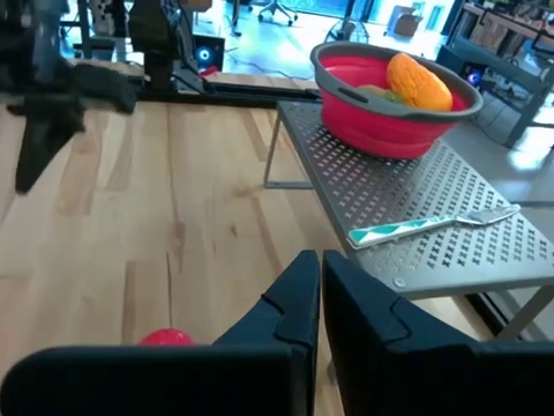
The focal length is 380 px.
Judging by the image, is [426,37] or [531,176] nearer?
[531,176]

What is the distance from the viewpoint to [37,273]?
0.391 meters

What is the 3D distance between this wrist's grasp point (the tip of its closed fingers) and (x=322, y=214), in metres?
0.448

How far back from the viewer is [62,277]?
15.46 inches

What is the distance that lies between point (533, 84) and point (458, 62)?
2.133ft

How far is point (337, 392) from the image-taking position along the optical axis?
0.347 meters

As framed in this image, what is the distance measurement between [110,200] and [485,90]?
3766mm

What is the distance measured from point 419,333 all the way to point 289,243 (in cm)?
43.2

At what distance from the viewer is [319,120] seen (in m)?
0.477

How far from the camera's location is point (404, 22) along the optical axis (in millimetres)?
4758

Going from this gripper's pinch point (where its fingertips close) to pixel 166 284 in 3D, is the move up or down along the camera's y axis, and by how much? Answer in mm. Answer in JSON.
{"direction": "down", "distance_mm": 64}

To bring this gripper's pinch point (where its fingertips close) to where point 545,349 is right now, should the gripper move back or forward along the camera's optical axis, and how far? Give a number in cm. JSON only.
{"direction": "back", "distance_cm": 7.5}

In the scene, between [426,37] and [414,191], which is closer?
[414,191]

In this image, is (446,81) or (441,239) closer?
(441,239)

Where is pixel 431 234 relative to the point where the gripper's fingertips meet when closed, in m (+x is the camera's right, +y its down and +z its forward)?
(0.124, 0.005, 0.225)

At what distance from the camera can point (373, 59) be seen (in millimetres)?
499

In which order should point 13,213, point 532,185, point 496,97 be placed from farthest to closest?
point 496,97, point 532,185, point 13,213

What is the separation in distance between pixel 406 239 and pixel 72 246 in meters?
0.356

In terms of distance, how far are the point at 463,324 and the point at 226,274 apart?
286mm

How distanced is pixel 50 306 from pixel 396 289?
0.320 metres

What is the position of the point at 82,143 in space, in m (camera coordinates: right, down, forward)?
(-0.295, -0.097, 0.580)

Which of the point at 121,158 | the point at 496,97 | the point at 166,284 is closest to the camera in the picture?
the point at 166,284

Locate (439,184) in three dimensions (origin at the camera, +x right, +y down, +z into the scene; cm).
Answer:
(18.0, -2.6, 40.8)

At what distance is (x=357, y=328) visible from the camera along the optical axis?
2.80 inches

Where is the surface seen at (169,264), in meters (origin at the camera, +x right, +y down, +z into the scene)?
(-0.121, 0.063, 0.430)

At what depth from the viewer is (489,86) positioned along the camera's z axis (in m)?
3.386

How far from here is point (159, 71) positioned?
711 mm
